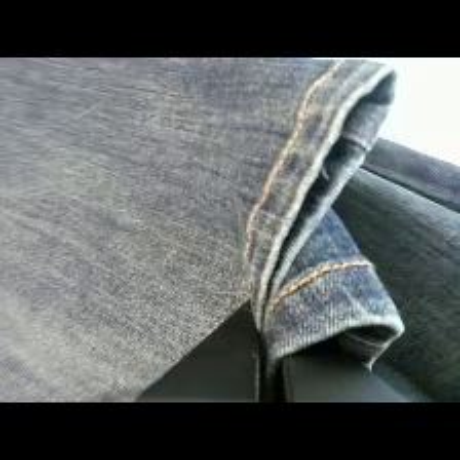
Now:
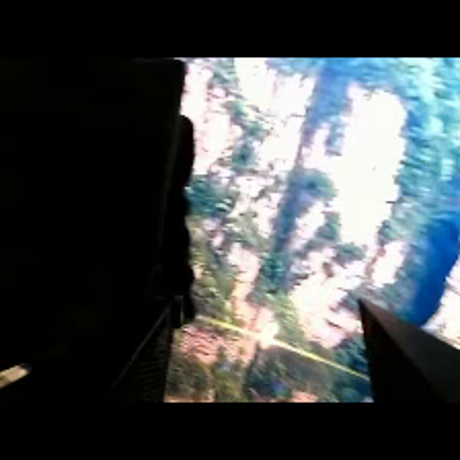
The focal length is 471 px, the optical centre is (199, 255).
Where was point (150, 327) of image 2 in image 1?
on the gripper
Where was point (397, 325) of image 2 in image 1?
on the gripper
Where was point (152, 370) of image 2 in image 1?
on the gripper
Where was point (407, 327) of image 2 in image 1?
on the gripper
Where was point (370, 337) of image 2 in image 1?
on the gripper
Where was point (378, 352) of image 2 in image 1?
on the gripper
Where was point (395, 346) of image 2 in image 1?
on the gripper
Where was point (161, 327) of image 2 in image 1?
on the gripper
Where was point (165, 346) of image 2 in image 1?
on the gripper
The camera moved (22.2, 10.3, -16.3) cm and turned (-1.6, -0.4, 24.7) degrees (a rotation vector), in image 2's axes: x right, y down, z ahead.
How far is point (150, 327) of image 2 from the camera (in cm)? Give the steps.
Match in image 1: it moves with the camera, so can't triangulate
Depth by eye: about 13.9 cm
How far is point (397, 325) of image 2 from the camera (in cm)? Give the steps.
Match in image 1: it moves with the camera, so can't triangulate
Depth by eye: about 13.9 cm
